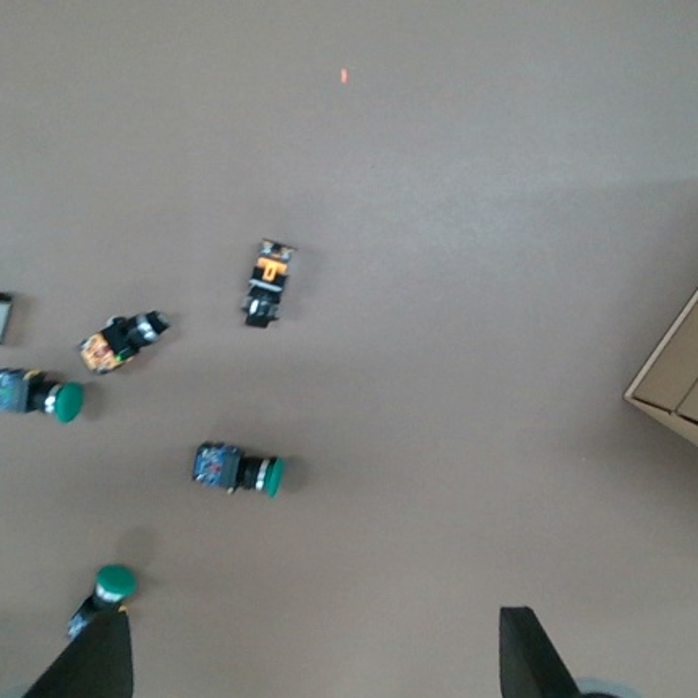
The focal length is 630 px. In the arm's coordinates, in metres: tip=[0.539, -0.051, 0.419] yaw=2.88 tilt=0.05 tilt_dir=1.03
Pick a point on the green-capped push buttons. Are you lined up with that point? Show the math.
Green-capped push buttons: pixel (237, 470)
Going straight down, the gripper lands at: (347, 379)
Gap right in the image ≈ -0.100 m
Gap up in the image ≈ -0.078 m
Image right, in the arm's axes = (cos(yaw), sin(yaw)) = (cos(2.88), sin(2.88)) = (-0.966, 0.259)
Image up, in the arm's axes = (-sin(yaw), cos(yaw)) = (-0.259, -0.966)
Move = gap right × image right + gap up × image up = -0.100 × (-0.966, 0.259) + (-0.078) × (-0.259, -0.966) = (0.117, 0.049) m
Target = tip + move = (0.539, -0.051) + (0.117, 0.049) = (0.656, -0.002) m
Length of the move = √(0.117² + 0.049²) = 0.127 m
Lined up (within 0.02 m)? 0.127 ≥ 0.02, so no
